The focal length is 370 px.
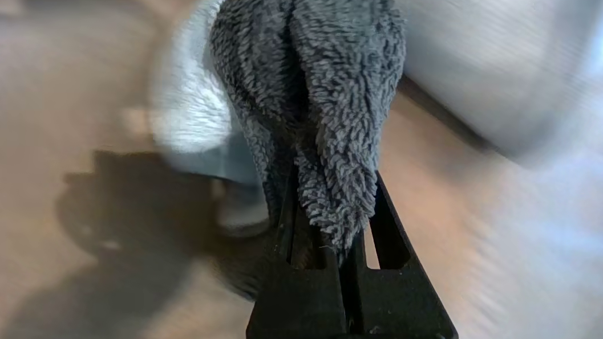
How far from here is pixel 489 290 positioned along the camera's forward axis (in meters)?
0.454

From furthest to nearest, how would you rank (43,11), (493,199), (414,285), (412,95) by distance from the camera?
(493,199), (412,95), (43,11), (414,285)

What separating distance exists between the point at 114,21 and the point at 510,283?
52.7 centimetres

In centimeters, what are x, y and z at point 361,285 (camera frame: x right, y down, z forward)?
(1.3, 2.5, 7.9)

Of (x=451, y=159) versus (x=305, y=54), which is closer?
(x=305, y=54)

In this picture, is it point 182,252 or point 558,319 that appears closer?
point 182,252

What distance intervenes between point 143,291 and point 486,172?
35.4 cm

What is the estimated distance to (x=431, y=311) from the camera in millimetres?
73

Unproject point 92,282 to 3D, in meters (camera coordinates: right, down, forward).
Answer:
(-0.107, 0.058, 0.185)

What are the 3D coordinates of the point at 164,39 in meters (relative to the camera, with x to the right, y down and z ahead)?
(-0.070, -0.066, 0.187)

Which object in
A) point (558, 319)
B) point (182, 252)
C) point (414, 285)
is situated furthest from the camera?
point (558, 319)

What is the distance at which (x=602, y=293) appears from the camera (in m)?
0.717

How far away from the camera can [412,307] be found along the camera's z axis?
0.074m

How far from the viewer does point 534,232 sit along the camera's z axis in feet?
1.621

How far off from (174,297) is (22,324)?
0.237ft

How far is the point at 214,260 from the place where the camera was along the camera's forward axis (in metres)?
0.225

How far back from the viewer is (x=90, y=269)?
0.602 ft

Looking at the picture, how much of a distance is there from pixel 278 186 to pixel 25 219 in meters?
0.126

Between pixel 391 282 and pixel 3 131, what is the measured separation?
16.8 centimetres

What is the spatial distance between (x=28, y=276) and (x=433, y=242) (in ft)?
1.079

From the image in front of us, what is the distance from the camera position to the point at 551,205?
1.664 feet

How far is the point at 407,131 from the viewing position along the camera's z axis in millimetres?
312
